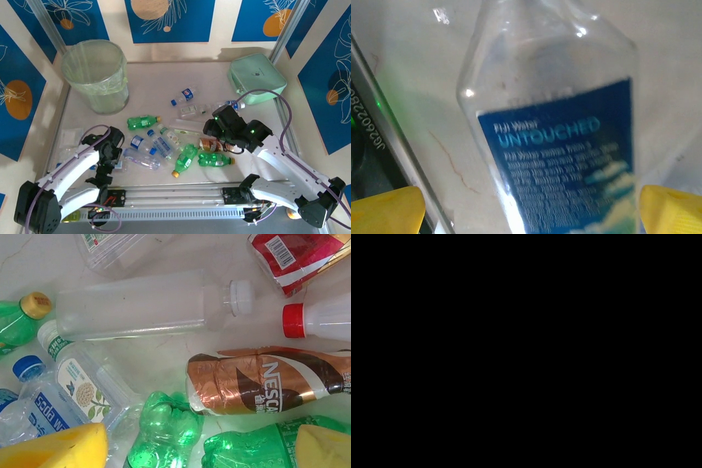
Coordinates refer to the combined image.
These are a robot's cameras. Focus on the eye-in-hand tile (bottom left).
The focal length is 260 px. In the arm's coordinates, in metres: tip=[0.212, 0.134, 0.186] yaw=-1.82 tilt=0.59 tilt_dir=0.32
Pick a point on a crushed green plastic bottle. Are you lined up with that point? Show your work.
Crushed green plastic bottle: pixel (253, 467)
Going straight down, the gripper lands at: (252, 391)
Offset right in the image ≈ 0.001 m
Offset up in the image ≈ -0.058 m
Image right, in the arm's axes = (cos(yaw), sin(yaw)) = (cos(-1.82), sin(-1.82)) = (-0.247, -0.969)
Image up, in the arm's axes = (-sin(yaw), cos(yaw)) = (0.969, -0.247)
Move = offset right * image right + offset up * image up = 0.001 * (-0.247, -0.969) + (-0.058) * (0.969, -0.247) = (-0.056, 0.013) m
Goal = tip + move = (0.212, 0.134) + (-0.056, 0.013) = (0.156, 0.147) m
Distance to move = sqrt((-0.056)^2 + 0.013^2) = 0.057 m
Lined up (within 0.02 m)? 0.057 >= 0.02, so no
